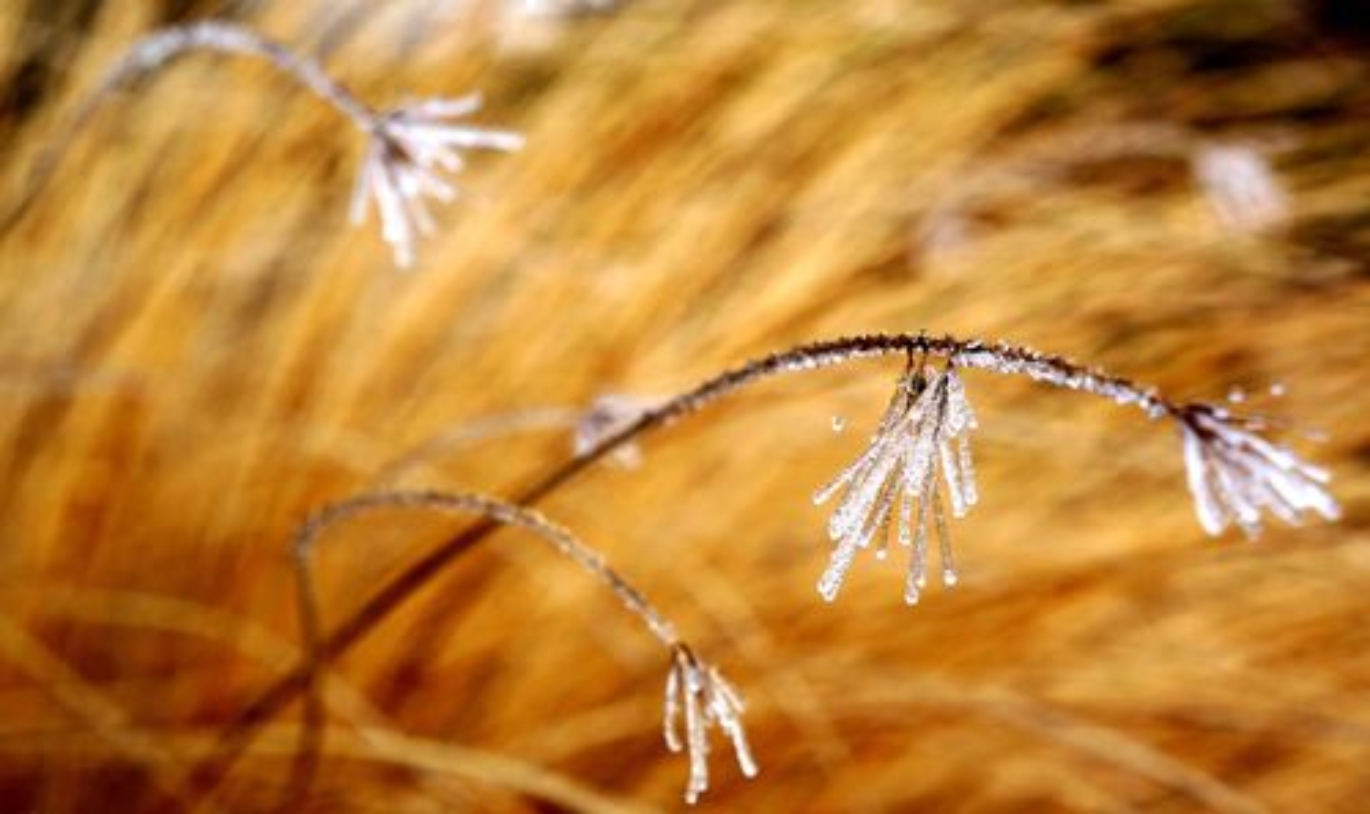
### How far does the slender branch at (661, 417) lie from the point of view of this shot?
Approximately 23.1 centimetres.

